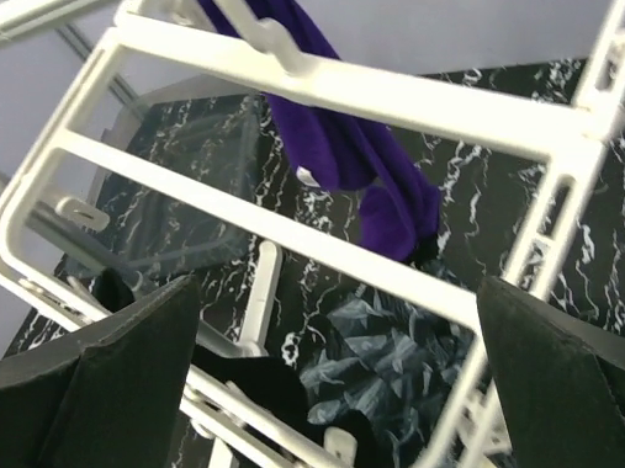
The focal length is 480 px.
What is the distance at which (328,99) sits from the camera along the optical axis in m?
0.257

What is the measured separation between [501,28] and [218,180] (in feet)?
1.771

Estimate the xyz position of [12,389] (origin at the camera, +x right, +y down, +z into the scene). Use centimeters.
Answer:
(-4.2, 2.2, 7.1)

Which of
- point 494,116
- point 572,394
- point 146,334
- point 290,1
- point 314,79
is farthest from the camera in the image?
point 290,1

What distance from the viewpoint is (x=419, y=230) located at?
659 millimetres

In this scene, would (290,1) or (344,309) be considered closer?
(290,1)

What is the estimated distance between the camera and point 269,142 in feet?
2.942

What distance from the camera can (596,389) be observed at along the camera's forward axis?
79 millimetres

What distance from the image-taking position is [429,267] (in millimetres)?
610

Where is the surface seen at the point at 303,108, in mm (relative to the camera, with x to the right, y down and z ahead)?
(-8, -129, 496)

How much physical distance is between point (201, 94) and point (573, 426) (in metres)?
1.069

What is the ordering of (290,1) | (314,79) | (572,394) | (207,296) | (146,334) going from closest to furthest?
(572,394)
(146,334)
(314,79)
(290,1)
(207,296)

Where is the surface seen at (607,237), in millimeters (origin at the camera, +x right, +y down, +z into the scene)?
(359, 4, 562)

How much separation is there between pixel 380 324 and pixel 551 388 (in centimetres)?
50.1

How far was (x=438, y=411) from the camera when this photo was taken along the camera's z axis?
467 millimetres

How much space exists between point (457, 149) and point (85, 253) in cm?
53.5

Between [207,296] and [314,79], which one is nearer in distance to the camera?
[314,79]

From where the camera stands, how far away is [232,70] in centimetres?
28.4

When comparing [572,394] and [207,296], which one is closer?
[572,394]

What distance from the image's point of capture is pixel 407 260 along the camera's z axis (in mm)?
652

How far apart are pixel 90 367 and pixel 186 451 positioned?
0.605 metres

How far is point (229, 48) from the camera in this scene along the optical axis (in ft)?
0.951

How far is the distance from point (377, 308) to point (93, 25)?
806 mm
